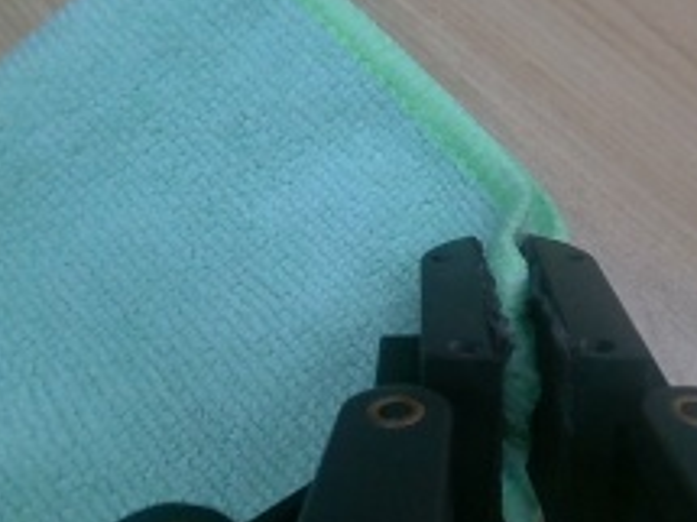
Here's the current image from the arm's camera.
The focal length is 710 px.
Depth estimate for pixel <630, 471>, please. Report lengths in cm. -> 6.9 cm
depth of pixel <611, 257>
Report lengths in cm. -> 11.4 cm
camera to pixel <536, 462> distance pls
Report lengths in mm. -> 82 mm
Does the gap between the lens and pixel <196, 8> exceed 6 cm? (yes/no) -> yes
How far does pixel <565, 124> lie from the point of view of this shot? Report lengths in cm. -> 12.3 cm
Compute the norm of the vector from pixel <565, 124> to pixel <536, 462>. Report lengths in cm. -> 6.6 cm
